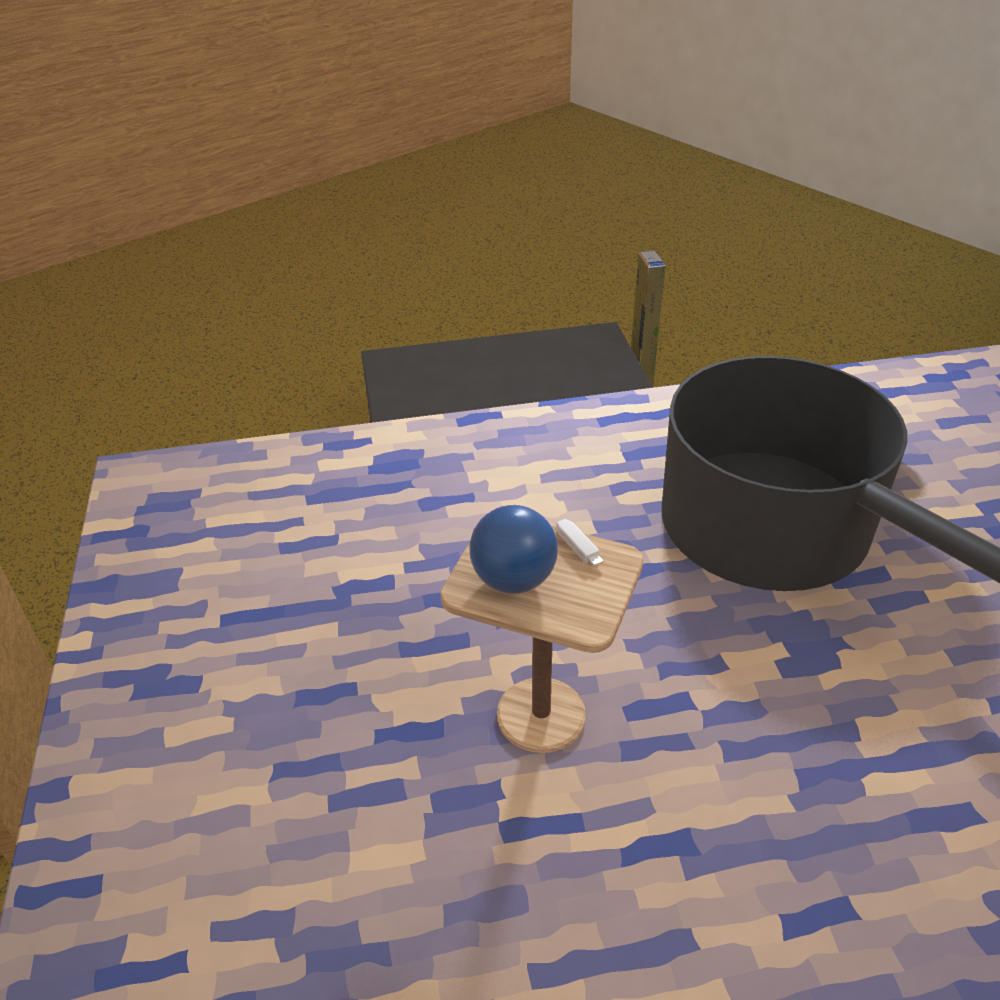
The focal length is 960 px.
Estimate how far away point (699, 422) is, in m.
0.932
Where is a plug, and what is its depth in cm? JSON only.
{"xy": [578, 542], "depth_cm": 64.9}
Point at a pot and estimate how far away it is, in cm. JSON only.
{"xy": [791, 448], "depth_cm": 96.2}
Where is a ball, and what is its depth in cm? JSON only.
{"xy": [513, 549], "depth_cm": 58.8}
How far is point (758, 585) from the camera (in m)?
0.836
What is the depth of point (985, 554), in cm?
67.6
